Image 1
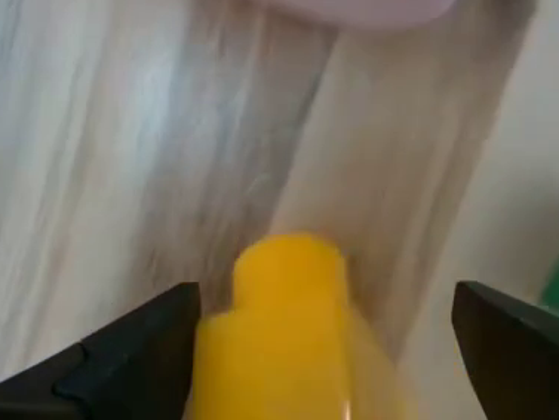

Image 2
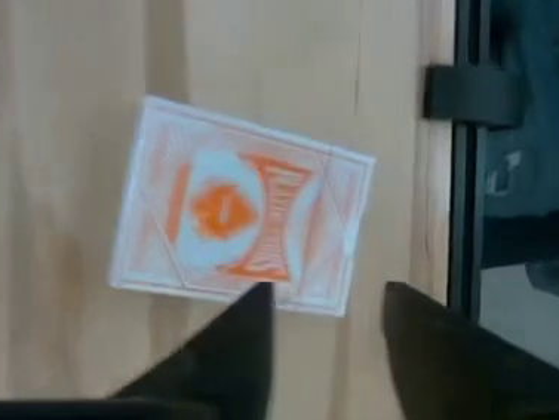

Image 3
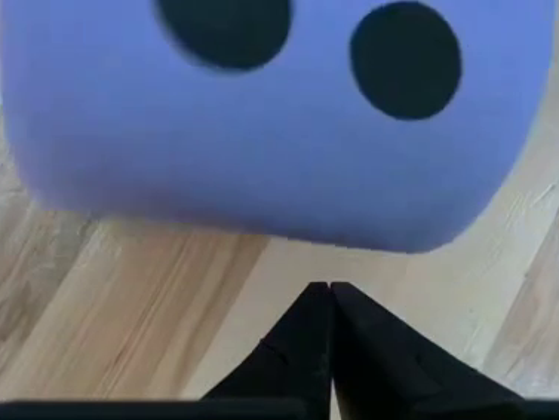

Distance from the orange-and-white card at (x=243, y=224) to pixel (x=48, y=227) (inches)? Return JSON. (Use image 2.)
{"estimate_in": 2.7}
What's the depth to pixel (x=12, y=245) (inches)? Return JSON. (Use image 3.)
{"estimate_in": 5.0}
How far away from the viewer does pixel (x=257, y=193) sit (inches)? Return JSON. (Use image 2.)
{"estimate_in": 7.0}
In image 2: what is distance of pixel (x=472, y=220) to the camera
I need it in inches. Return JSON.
{"estimate_in": 9.4}
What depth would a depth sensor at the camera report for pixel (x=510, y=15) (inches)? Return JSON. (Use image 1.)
{"estimate_in": 4.5}
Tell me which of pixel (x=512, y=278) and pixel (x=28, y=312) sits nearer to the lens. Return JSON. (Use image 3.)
{"estimate": "pixel (x=28, y=312)"}
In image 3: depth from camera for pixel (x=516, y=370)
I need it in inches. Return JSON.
{"estimate_in": 6.6}
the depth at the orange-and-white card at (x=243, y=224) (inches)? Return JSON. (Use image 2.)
{"estimate_in": 7.0}
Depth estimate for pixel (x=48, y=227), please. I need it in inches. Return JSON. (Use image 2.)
{"estimate_in": 6.7}
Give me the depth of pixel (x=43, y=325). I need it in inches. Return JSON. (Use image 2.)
{"estimate_in": 6.8}
